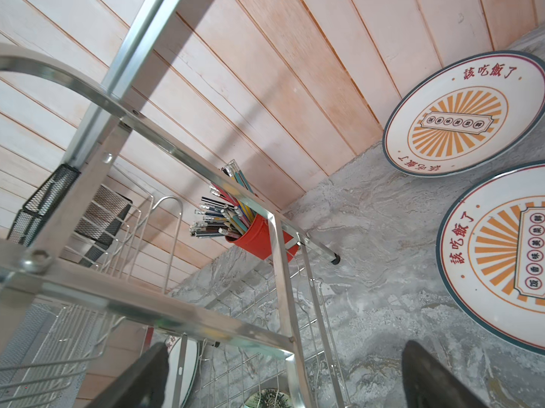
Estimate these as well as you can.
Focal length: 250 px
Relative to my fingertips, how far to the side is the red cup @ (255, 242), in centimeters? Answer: 4.7cm to the left.
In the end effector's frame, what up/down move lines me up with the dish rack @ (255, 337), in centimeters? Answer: 7.0cm down.
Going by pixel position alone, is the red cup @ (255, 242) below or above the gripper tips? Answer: Above.
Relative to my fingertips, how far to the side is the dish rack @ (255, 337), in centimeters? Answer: 1.9cm to the left.
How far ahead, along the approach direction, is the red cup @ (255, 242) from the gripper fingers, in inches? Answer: 12.1in.
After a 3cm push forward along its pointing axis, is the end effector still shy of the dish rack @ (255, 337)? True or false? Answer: True.
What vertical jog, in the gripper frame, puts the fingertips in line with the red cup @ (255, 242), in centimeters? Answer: 15.2cm down.
